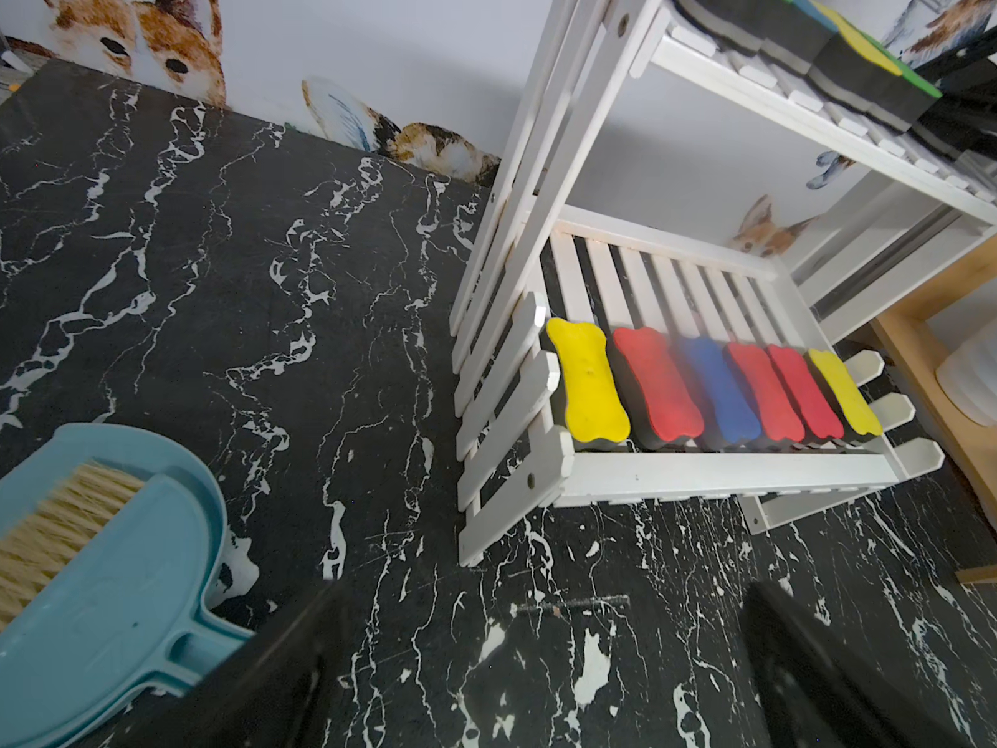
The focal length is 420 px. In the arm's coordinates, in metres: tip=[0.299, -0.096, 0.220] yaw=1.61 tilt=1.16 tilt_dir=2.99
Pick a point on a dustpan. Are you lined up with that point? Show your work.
Dustpan: at (119, 632)
Going straight down, the gripper lands at: (407, 666)
Gap right in the picture ~ -0.138 m
Gap up in the picture ~ 0.008 m
Picture right, in the arm's axes = (cos(yaw), sin(yaw)) = (cos(1.61), sin(1.61)) = (-0.039, 0.999)
Picture up, in the arm's axes = (-sin(yaw), cos(yaw)) = (-0.999, -0.039)
Move = gap right * picture right + gap up * picture up = -0.138 * (-0.039, 0.999) + 0.008 * (-0.999, -0.039) = (-0.003, -0.138) m
New position = tip + move = (0.299, -0.096) + (-0.003, -0.138) = (0.296, -0.234) m
Length of the move = sqrt((-0.003)**2 + (-0.138)**2) = 0.138 m
Lined up (within 0.02 m)? 0.138 >= 0.02, so no
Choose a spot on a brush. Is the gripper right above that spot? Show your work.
Brush: at (52, 549)
Going straight down, the gripper lands at: (407, 666)
Gap right in the picture ~ -0.184 m
Gap up in the picture ~ 0.041 m
Picture right, in the arm's axes = (cos(yaw), sin(yaw)) = (cos(1.61), sin(1.61)) = (-0.039, 0.999)
Picture up, in the arm's axes = (-sin(yaw), cos(yaw)) = (-0.999, -0.039)
Move = gap right * picture right + gap up * picture up = -0.184 * (-0.039, 0.999) + 0.041 * (-0.999, -0.039) = (-0.034, -0.185) m
New position = tip + move = (0.299, -0.096) + (-0.034, -0.185) = (0.265, -0.281) m
Length of the move = sqrt((-0.034)**2 + (-0.185)**2) = 0.188 m
Lined up (within 0.02 m)? 0.188 >= 0.02, so no
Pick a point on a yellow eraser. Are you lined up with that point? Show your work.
Yellow eraser: at (596, 416)
Going straight down, the gripper lands at: (407, 666)
Gap right in the picture ~ 0.053 m
Gap up in the picture ~ 0.091 m
Picture right, in the arm's axes = (cos(yaw), sin(yaw)) = (cos(1.61), sin(1.61)) = (-0.039, 0.999)
Picture up, in the arm's axes = (-sin(yaw), cos(yaw)) = (-0.999, -0.039)
Move = gap right * picture right + gap up * picture up = 0.053 * (-0.039, 0.999) + 0.091 * (-0.999, -0.039) = (-0.093, 0.049) m
New position = tip + move = (0.299, -0.096) + (-0.093, 0.049) = (0.206, -0.047) m
Length of the move = sqrt((-0.093)**2 + 0.049**2) = 0.105 m
Lined up (within 0.02 m)? 0.105 >= 0.02, so no
